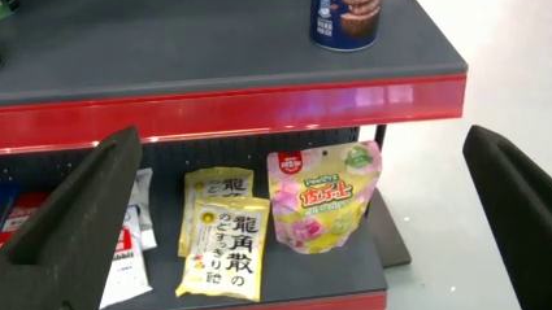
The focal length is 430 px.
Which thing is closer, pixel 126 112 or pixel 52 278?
pixel 52 278

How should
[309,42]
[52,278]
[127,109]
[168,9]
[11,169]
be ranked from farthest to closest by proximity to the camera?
[11,169] > [168,9] > [309,42] > [127,109] > [52,278]

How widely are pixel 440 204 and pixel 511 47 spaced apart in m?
1.142

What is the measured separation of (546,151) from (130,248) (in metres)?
1.645

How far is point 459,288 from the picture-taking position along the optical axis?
1.279 metres

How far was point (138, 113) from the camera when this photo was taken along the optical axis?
0.359m

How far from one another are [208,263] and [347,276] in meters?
0.230

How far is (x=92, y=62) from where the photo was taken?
0.391m

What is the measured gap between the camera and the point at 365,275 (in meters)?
0.704

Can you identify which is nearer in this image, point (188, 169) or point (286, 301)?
point (286, 301)

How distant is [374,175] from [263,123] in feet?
1.094

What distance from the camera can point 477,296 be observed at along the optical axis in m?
1.260

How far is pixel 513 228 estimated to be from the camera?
10.5 cm

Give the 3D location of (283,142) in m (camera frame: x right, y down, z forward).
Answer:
(0.014, -0.025, 0.828)

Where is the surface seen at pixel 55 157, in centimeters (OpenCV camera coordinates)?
(-42.0, 0.5, 79.1)

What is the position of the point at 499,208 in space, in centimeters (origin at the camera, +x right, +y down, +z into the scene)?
(5.8, 1.4, 11.2)

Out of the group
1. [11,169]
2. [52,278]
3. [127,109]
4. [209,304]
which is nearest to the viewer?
[52,278]

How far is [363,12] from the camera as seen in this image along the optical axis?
37.9 cm

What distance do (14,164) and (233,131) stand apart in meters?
0.617

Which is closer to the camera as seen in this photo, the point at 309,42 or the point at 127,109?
the point at 127,109

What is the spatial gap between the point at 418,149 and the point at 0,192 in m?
1.399

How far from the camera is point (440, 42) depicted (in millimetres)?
412

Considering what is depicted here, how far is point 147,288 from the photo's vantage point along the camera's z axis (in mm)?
669
